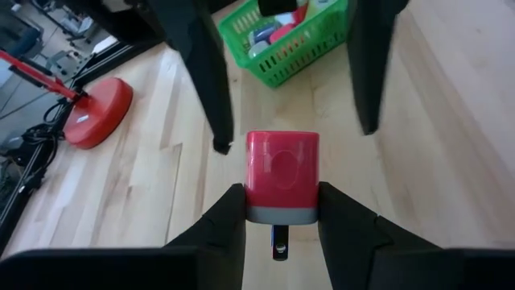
less depth (the red block vs the green tray) = The red block
